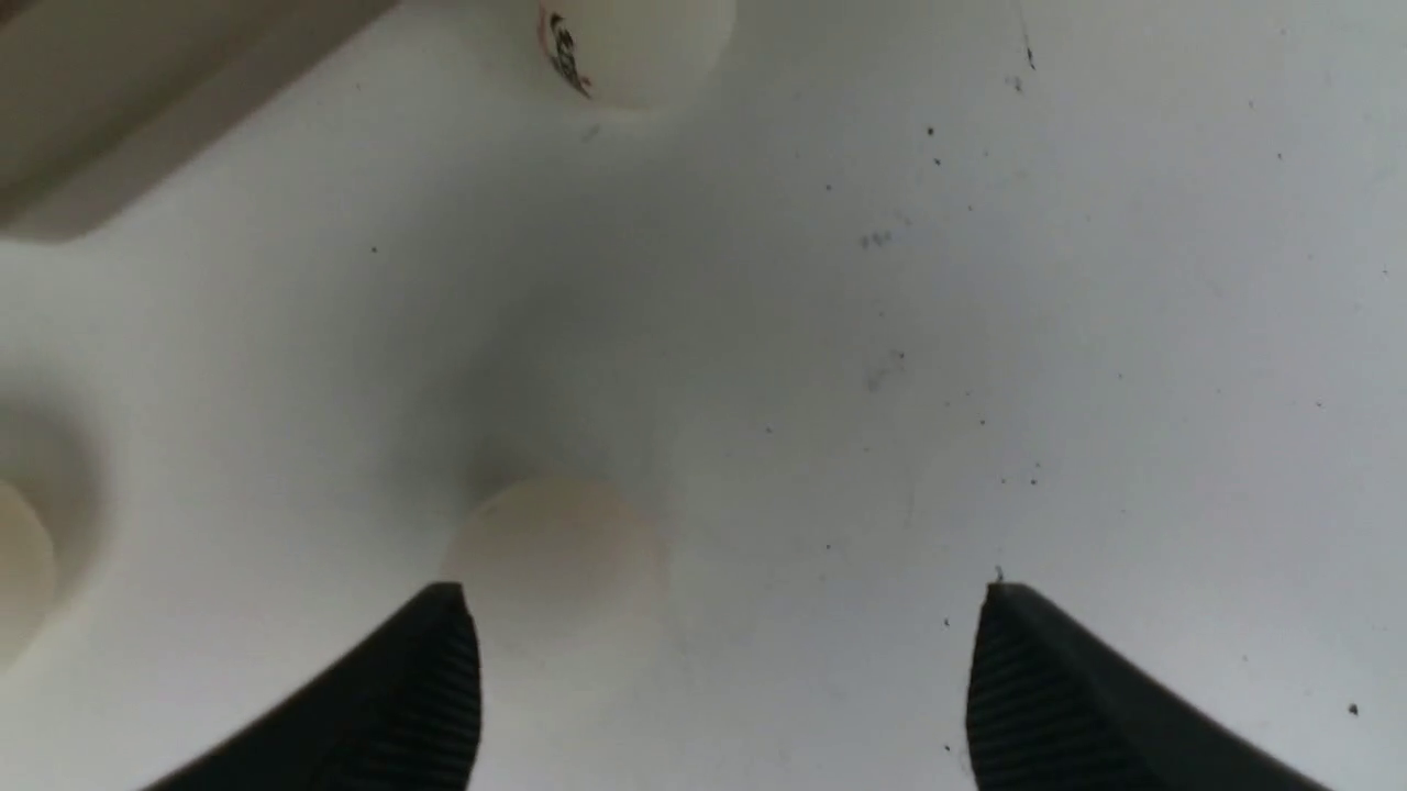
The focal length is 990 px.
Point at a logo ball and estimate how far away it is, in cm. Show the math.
Pixel: (631, 43)
Edges: (542, 57), (720, 57)
Apparent span = 720 - 542 = 178 px
Physical span ≈ 3.4 cm
Distance from the camera = focal length × physical span / apparent span = 990 × 3.4 / 178 = 18.9 cm
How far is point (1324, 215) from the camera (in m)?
0.255
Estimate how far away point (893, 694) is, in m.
0.206
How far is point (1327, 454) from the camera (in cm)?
24.3
